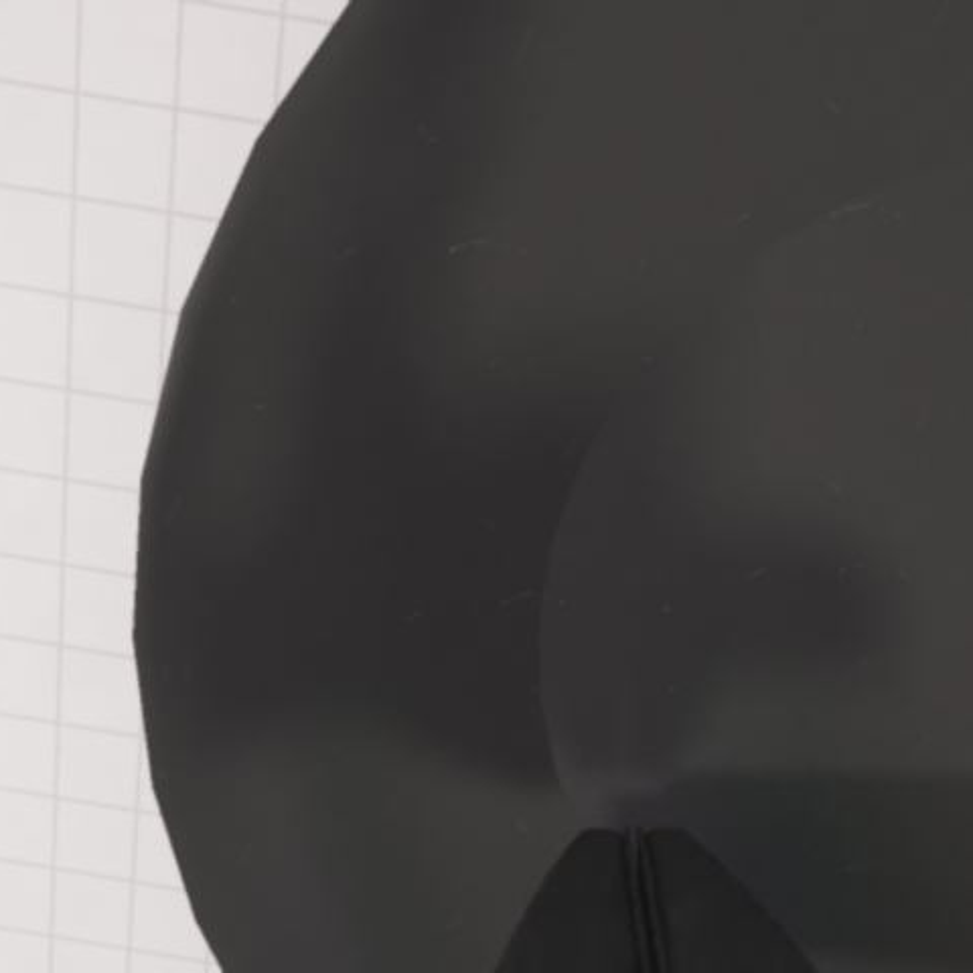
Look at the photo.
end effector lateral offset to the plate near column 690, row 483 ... 9 millimeters right
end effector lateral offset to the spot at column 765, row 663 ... 21 millimeters right
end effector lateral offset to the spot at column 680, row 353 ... 6 millimeters right
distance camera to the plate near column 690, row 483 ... 118 millimeters
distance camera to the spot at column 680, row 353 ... 114 millimeters
